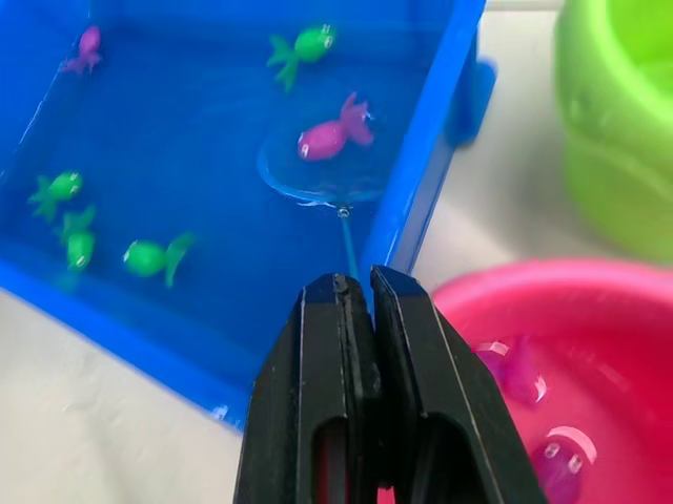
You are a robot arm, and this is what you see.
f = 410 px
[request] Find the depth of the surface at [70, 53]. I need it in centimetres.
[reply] Close to 28.7 centimetres.
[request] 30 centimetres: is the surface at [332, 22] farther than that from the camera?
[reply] no
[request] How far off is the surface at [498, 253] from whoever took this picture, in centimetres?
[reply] Around 18.9 centimetres.
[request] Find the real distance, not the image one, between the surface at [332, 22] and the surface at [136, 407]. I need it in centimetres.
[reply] Somewhere around 22.8 centimetres.
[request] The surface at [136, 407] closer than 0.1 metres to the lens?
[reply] no
